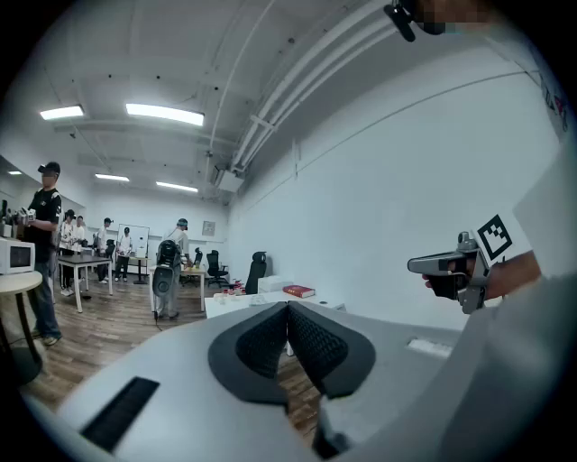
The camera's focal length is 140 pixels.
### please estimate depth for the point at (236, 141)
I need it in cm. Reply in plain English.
261 centimeters or so.

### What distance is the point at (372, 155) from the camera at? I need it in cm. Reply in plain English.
About 88 centimeters.

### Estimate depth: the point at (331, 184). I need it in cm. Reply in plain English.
About 121 centimeters from the camera.

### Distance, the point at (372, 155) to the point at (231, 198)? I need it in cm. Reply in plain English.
About 501 centimeters.

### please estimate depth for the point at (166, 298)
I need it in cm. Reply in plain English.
The point at (166, 298) sits about 161 centimeters away.

